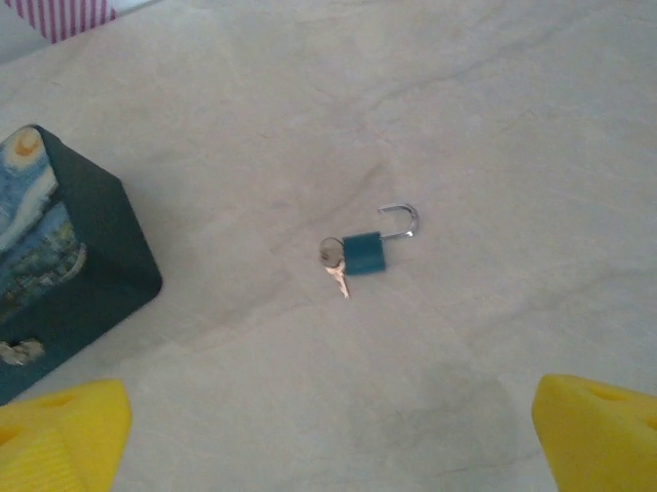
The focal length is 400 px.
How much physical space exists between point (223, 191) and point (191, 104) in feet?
0.314

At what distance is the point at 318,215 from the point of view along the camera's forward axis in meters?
0.277

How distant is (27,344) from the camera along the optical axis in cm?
25.4

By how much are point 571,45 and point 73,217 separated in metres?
0.335

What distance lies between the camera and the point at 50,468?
0.069 meters

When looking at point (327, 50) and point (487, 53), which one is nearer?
point (487, 53)

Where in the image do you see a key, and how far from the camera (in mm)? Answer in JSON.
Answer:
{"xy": [332, 255], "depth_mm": 265}

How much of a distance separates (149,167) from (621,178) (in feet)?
1.095

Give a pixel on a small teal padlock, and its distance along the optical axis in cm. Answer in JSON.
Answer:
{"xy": [365, 253], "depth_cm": 25.0}

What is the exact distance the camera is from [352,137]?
28.8 cm

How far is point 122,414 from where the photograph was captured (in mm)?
92

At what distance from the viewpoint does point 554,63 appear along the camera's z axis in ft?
0.867

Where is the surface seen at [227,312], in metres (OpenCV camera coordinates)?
(-0.065, 0.044, 0.273)

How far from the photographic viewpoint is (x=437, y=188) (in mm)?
260

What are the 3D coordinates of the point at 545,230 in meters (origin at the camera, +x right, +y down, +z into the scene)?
(0.129, -0.010, 0.234)

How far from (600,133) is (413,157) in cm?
11.1

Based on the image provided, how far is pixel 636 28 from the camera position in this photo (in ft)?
0.841

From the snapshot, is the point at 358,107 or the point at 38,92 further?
the point at 38,92
